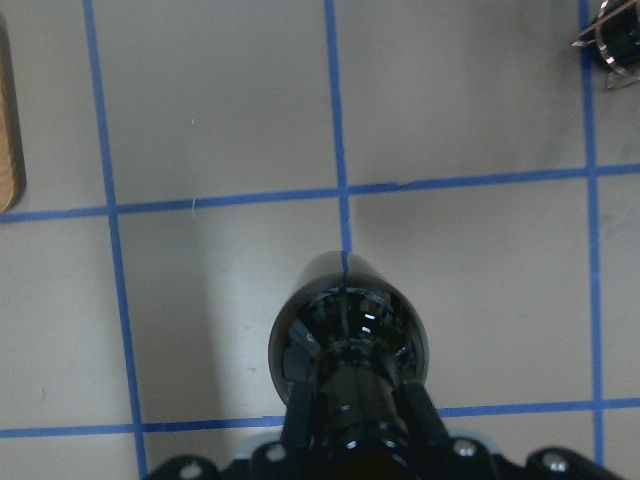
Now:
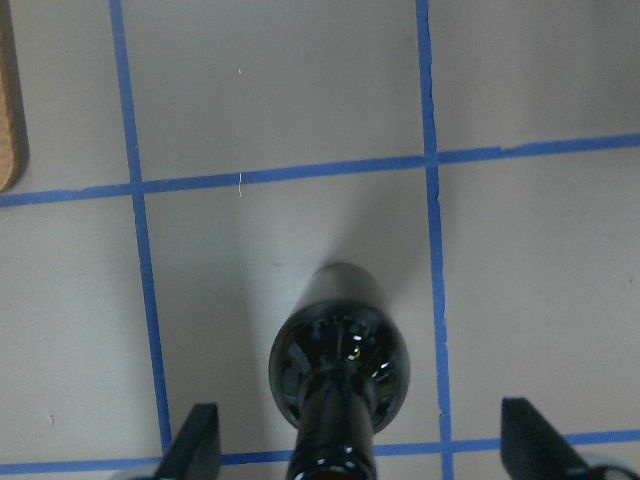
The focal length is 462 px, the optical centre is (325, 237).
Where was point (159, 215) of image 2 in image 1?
[130, 231]
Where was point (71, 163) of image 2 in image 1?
[60, 189]
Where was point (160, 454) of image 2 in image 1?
[130, 421]
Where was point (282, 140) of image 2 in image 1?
[227, 174]
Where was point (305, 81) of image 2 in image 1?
[245, 128]
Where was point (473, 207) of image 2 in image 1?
[376, 228]
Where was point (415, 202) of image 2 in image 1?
[331, 224]
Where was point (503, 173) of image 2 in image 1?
[398, 202]
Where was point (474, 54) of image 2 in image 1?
[376, 110]
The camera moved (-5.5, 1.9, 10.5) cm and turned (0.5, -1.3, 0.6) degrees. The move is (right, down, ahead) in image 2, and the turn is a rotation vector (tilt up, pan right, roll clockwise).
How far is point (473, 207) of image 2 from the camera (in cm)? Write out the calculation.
Match in image 1: (376, 228)
Lens distortion: small
Without the rotation = (376, 228) rotated by (-0.5, 1.3, -0.6) degrees = (387, 231)
Disparity in x = 387 - 473 = -86 px
Pixels from centre = 387 - 325 = 62 px
Depth = (focal length * move right - pixels from centre * move ahead) / disparity = (462 * (-5.5) - 62 * 10.5) / (-86) = (-2541 - 651) / (-86) = -3192 / (-86) = 37.1 cm
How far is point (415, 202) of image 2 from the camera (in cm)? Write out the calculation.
Match in image 1: (331, 224)
Lens distortion: small
Without the rotation = (331, 224) rotated by (-0.5, 1.3, -0.6) degrees = (341, 228)
Disparity in x = 341 - 415 = -74 px
Pixels from centre = 341 - 325 = 16 px
Depth = (focal length * move right - pixels from centre * move ahead) / disparity = (462 * (-5.5) - 16 * 10.5) / (-74) = (-2541 - 168) / (-74) = -2709 / (-74) = 36.6 cm
